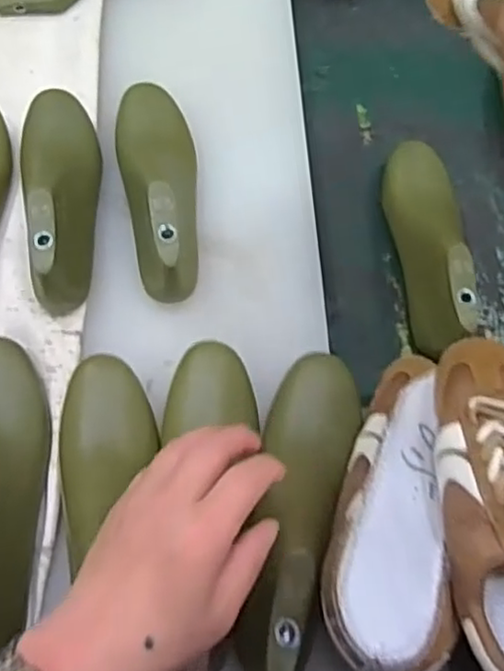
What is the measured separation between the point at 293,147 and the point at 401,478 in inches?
13.90

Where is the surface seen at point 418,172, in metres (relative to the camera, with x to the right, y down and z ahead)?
(0.174, -0.176, 0.692)

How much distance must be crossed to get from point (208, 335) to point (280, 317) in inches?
2.75

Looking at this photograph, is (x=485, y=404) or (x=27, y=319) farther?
(x=27, y=319)

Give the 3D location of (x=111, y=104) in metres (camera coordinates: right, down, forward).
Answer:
(-0.151, -0.250, 0.662)

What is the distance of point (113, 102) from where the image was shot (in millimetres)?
661

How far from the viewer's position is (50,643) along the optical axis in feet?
1.015

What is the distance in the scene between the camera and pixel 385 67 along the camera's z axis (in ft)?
2.568

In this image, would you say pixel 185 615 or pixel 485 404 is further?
pixel 485 404

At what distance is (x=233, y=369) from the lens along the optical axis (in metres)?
0.569

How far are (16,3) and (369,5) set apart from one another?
45.5cm

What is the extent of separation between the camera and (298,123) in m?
0.690

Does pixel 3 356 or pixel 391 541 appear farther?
pixel 3 356

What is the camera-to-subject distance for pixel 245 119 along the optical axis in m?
0.692

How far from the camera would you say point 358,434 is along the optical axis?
0.560 metres

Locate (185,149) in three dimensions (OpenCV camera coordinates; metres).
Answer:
(-0.066, -0.186, 0.624)

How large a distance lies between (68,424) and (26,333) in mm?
93

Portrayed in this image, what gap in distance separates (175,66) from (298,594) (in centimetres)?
53.9

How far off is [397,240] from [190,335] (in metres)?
0.243

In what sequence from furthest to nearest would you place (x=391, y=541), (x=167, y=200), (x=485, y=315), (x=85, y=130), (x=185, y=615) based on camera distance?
(x=485, y=315)
(x=85, y=130)
(x=167, y=200)
(x=391, y=541)
(x=185, y=615)

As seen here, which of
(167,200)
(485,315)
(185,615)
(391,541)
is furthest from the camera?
(485,315)

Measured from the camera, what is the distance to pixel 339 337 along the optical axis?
0.666 metres

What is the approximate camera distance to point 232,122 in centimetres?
68.9
